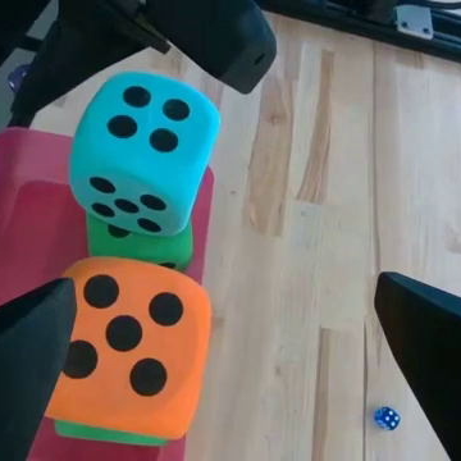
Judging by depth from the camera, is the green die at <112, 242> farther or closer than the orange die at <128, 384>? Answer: farther
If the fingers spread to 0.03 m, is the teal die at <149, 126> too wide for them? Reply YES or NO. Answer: YES
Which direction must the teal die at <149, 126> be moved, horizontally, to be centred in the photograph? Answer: right
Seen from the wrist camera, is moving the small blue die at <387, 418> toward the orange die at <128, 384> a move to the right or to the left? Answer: left
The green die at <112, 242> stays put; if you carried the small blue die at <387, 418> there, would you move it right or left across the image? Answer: left
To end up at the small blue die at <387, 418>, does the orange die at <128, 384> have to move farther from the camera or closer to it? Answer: farther
